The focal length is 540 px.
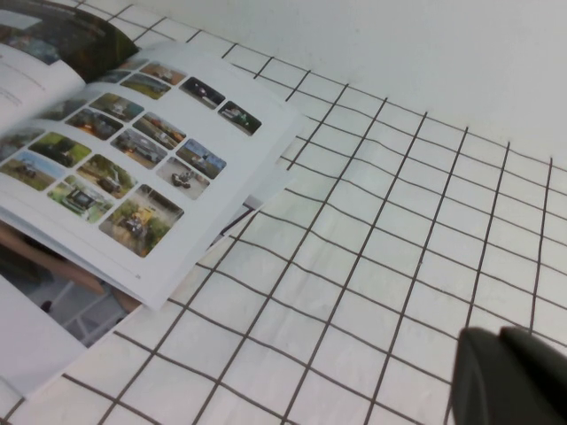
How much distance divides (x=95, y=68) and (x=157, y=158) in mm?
183

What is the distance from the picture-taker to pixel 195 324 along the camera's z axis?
38.0cm

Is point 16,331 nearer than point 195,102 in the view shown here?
Yes

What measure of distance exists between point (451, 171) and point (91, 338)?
15.17 inches

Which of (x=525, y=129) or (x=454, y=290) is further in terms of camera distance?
(x=525, y=129)

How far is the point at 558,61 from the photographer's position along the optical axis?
54.0 cm

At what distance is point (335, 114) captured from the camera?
0.589 meters

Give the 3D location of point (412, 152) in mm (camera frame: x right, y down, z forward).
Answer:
(138, -75, 568)

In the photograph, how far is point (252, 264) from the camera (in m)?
0.426

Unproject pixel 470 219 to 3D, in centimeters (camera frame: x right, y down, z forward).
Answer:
(18.0, -0.5, 51.3)

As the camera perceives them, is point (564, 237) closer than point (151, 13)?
Yes

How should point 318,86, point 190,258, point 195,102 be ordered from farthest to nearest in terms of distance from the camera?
1. point 318,86
2. point 195,102
3. point 190,258

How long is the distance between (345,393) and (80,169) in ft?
0.843

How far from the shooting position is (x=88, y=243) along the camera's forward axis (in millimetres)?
376

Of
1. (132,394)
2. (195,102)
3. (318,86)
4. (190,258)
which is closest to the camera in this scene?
(132,394)

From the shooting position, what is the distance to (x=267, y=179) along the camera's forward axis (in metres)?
0.497

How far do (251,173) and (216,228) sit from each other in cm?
7.8

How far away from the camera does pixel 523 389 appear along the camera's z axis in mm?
88

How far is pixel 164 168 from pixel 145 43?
0.252 metres

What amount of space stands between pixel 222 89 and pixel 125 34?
18.0 cm

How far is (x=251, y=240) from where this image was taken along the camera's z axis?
0.443m

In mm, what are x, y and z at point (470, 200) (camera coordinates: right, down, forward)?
(187, -23, 533)

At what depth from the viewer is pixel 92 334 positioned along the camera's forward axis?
1.179ft
